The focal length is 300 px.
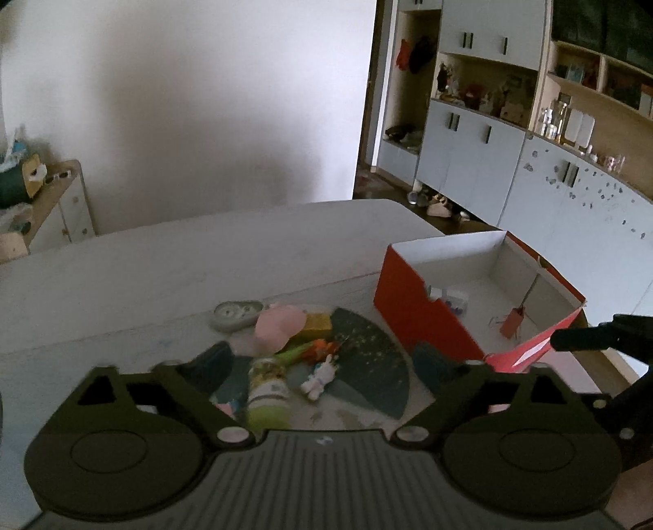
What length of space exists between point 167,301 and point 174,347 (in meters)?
0.092

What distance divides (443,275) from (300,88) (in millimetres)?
996

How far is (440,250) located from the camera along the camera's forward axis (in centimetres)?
42.5

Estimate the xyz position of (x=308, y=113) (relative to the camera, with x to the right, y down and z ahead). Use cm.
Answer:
(-8.0, -66.5, 113.9)

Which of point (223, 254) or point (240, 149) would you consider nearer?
point (223, 254)

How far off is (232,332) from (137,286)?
0.197 m

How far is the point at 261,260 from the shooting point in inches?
20.24

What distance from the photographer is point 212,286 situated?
44.7cm

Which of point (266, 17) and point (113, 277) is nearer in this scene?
point (113, 277)

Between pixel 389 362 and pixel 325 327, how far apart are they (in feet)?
0.307

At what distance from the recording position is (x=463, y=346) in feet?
0.935

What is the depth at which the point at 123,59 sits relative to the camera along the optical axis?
0.669m

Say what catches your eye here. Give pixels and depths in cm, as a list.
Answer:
- dark fan-shaped mat (367, 359): 36.9 cm
- open red box (412, 309): 36.3 cm
- yellow block (316, 323): 37.3 cm
- carrot toy (314, 348): 34.9 cm
- white table (163, 265): 47.3 cm
- green-capped bottle (269, 391): 27.6 cm

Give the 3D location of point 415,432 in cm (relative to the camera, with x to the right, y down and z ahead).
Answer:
(2.0, 3.6, 6.0)

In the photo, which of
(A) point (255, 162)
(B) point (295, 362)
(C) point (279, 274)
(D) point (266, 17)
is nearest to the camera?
(B) point (295, 362)

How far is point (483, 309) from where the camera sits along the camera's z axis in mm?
457

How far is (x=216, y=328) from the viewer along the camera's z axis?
1.251ft

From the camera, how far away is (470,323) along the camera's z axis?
430mm
